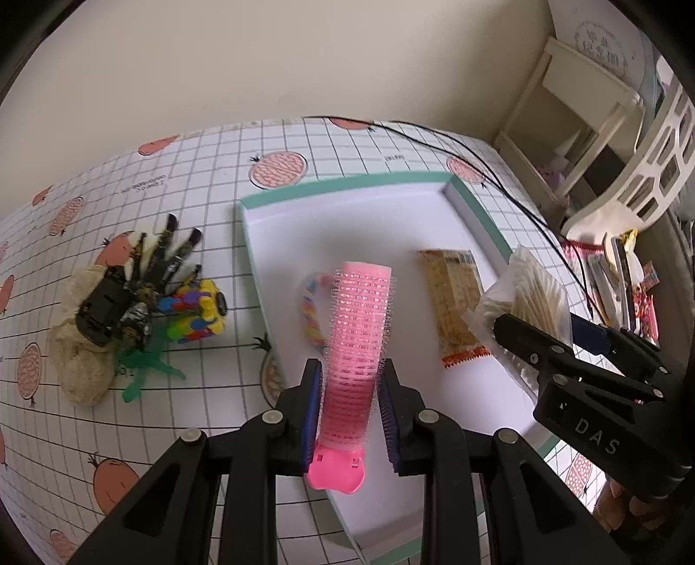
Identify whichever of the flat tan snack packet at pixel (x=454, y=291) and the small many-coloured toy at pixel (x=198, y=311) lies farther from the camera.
the flat tan snack packet
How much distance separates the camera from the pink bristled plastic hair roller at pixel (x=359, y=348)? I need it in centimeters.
approx. 10.4 cm
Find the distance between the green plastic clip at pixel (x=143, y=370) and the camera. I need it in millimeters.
approx. 153 mm
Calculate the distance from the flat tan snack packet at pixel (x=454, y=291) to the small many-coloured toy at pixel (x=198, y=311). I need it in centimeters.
approx. 18.5 cm
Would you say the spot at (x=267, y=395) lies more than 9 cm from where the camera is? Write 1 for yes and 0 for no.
1
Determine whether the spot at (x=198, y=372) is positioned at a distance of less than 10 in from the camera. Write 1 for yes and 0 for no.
1
